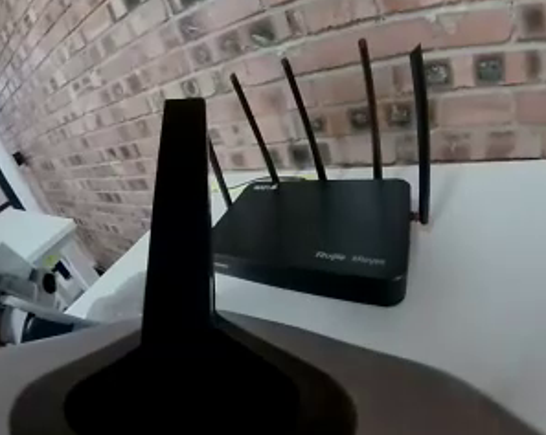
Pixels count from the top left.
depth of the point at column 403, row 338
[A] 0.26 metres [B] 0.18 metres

[A] 0.26 metres

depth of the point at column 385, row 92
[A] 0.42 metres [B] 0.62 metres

[A] 0.42 metres

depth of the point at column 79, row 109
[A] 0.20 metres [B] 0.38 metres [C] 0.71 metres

[C] 0.71 metres

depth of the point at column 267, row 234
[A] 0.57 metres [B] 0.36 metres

[B] 0.36 metres

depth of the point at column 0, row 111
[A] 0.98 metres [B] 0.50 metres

[A] 0.98 metres

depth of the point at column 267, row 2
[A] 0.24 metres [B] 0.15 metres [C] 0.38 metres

[C] 0.38 metres

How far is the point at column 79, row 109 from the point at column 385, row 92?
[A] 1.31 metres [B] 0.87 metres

[B] 0.87 metres

